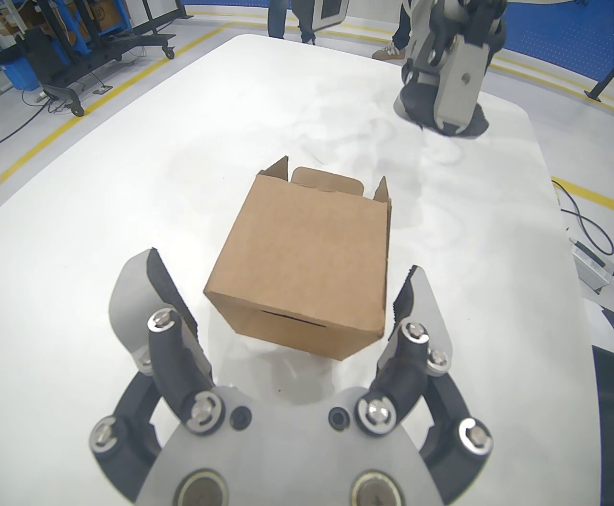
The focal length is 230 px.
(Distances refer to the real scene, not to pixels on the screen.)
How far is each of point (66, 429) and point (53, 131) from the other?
211.4 centimetres

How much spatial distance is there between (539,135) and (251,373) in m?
2.471

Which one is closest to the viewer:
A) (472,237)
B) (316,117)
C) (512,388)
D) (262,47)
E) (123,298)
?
(123,298)

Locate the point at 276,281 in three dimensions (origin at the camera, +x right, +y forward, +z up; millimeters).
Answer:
(-8, 102, -10)

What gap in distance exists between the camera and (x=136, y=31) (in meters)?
2.123

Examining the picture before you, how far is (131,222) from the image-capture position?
0.712 feet

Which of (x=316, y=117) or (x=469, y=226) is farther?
(x=316, y=117)

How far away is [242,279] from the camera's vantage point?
0.102m

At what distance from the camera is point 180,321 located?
8.0 cm

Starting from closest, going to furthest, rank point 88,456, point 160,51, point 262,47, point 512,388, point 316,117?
point 88,456 < point 512,388 < point 316,117 < point 262,47 < point 160,51

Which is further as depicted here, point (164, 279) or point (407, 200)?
point (407, 200)

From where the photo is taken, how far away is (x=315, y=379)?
15.8 cm

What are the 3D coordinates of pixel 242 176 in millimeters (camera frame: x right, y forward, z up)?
(-57, 254, 90)

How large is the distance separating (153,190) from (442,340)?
27.5cm

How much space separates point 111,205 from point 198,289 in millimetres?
140

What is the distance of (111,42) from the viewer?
1.654 metres

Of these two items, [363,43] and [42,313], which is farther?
[363,43]

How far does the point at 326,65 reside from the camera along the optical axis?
40.6 cm

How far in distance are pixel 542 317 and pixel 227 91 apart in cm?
47.5

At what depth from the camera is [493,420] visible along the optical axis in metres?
0.148

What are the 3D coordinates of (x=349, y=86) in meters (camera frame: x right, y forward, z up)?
(0.093, 0.368, 0.282)

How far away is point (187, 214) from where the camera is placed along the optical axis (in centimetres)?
22.4

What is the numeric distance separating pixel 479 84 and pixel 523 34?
11.474ft
